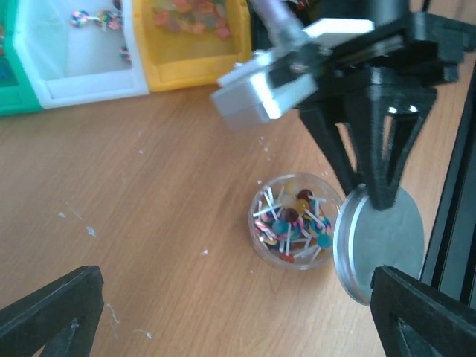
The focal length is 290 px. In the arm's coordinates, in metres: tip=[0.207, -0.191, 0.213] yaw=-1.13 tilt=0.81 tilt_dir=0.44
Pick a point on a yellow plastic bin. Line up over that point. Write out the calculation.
Yellow plastic bin: at (195, 70)
Going straight down, the gripper lands at: (236, 290)
Gap right in the picture ≈ -0.047 m
Gap up in the picture ≈ 0.231 m
Picture right, in the arm's axes = (cos(yaw), sin(yaw)) = (cos(-1.13), sin(-1.13)) = (0.427, -0.904)
Picture up, in the arm's axes = (-sin(yaw), cos(yaw)) = (0.904, 0.427)
Move = gap right × picture right + gap up × picture up = -0.047 × (0.427, -0.904) + 0.231 × (0.904, 0.427) = (0.189, 0.141) m
Target = tip + move = (0.207, -0.191) + (0.189, 0.141) = (0.396, -0.050) m
Length of the move = √(0.189² + 0.141²) = 0.236 m
Lined up before moving (within 0.02 m)? 0.236 ≥ 0.02, so no
